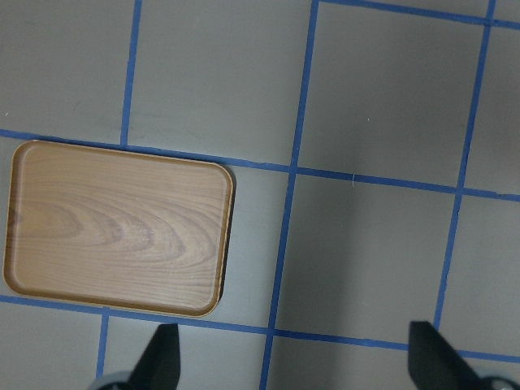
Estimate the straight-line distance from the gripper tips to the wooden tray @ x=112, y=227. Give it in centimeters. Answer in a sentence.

Distance from the claw tips to the wooden tray is estimated at 44.1 centimeters.

